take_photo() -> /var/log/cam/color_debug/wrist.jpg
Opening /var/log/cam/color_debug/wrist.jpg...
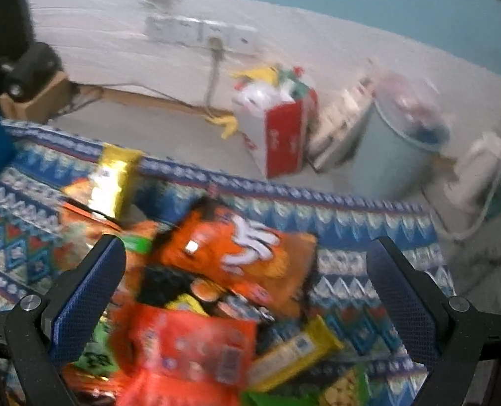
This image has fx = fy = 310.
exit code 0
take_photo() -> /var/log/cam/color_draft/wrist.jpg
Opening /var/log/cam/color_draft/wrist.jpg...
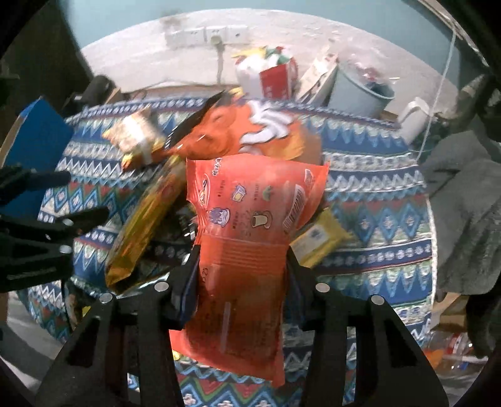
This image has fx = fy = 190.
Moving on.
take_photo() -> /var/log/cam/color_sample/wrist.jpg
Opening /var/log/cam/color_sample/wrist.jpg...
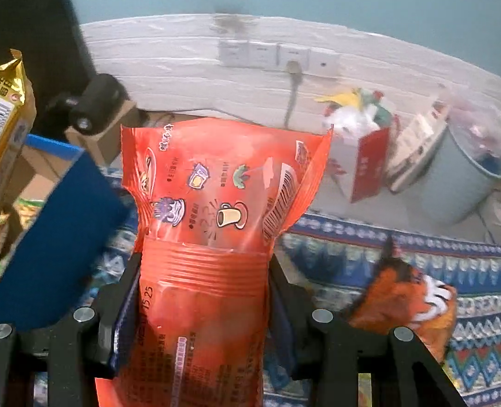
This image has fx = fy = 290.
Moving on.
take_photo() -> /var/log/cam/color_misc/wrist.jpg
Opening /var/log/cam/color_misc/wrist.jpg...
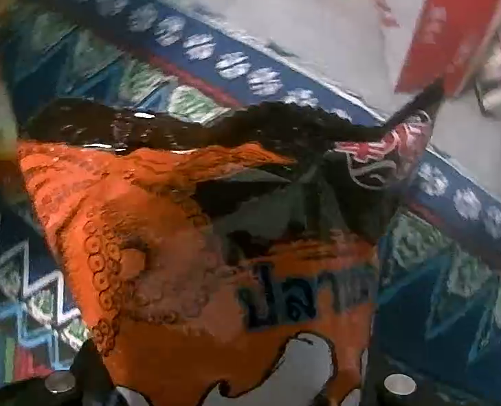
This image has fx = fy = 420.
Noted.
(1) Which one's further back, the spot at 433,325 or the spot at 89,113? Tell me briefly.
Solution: The spot at 433,325, I'd say.
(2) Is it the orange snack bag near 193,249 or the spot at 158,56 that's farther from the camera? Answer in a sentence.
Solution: The spot at 158,56 is more distant.
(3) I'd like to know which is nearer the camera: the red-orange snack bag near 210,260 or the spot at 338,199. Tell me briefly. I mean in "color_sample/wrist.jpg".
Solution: Closer: the red-orange snack bag near 210,260
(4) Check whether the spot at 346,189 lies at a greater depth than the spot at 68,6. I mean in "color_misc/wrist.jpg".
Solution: No.
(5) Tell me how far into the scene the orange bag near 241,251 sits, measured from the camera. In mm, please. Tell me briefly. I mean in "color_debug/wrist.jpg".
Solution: 258 millimeters, roughly.
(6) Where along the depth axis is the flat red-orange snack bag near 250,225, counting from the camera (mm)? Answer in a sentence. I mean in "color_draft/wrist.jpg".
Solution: It's about 98 millimeters away.
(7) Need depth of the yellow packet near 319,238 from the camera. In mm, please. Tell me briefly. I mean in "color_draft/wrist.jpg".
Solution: Maybe 170 millimeters.
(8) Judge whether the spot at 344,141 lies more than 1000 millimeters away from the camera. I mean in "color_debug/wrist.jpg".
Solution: No.
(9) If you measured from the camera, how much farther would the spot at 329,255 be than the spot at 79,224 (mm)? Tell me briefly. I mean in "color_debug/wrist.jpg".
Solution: Looks like 128 millimeters.
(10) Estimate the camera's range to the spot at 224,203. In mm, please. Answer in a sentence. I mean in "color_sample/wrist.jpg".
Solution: The camera is 99 millimeters from the spot at 224,203.
